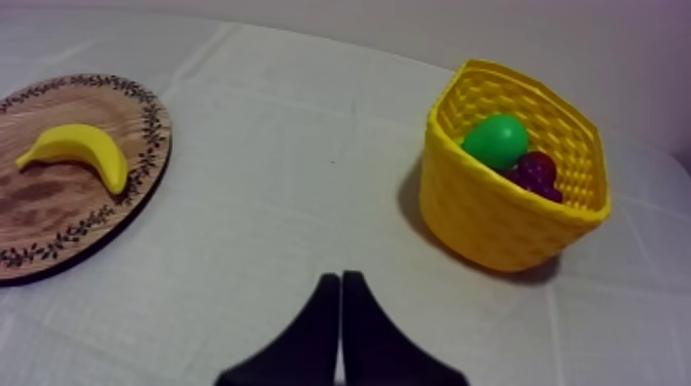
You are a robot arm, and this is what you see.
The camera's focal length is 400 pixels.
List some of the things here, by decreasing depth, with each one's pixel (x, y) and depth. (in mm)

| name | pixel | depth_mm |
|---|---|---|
| green toy fruit | [498, 142] | 413 |
| yellow toy banana | [91, 145] | 298 |
| yellow woven basket | [493, 223] | 296 |
| round wooden board | [50, 217] | 272 |

